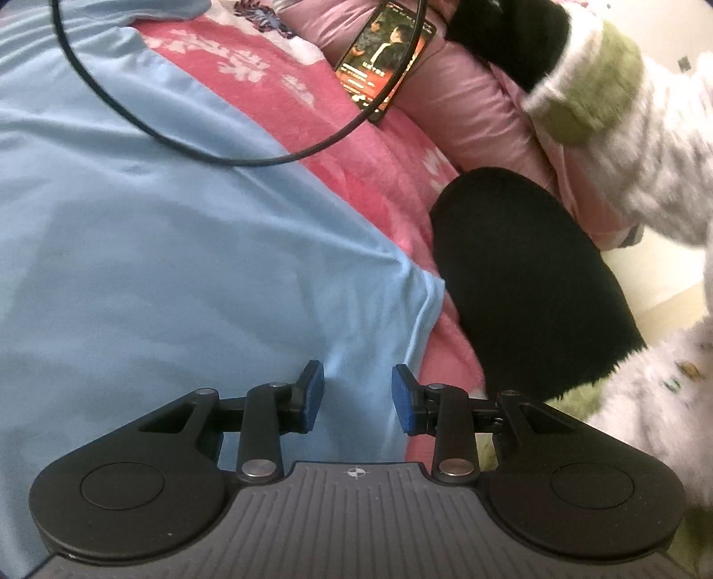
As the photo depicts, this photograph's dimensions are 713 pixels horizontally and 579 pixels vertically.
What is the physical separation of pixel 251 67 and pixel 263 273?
0.669 ft

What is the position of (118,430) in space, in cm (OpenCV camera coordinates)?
(-6.0, 3.3, 6.0)

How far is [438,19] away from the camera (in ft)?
0.961

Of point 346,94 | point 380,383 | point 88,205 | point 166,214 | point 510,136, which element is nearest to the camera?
point 88,205

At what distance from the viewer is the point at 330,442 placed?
0.143 m

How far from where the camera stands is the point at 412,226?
27.9 centimetres

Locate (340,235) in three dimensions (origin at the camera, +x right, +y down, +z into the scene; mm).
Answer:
(-13, -35, 199)

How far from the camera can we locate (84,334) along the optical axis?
0.085 m

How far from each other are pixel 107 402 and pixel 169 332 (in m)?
0.037

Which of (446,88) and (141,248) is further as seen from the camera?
(446,88)

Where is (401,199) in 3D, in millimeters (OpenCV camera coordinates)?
(35, -83, 284)

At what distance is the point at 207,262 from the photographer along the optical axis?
0.433 ft

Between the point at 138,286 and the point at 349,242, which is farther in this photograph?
the point at 349,242

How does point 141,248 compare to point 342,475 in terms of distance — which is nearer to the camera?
point 342,475

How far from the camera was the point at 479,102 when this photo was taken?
344 millimetres

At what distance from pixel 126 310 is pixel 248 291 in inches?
2.23

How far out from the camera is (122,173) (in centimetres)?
11.2

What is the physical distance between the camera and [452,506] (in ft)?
0.163

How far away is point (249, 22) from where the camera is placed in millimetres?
266

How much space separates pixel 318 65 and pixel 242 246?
10.55 inches

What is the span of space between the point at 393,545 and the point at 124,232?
0.135 metres

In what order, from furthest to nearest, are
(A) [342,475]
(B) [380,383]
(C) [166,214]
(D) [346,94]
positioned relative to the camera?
1. (D) [346,94]
2. (B) [380,383]
3. (C) [166,214]
4. (A) [342,475]

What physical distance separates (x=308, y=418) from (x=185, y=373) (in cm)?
5.1
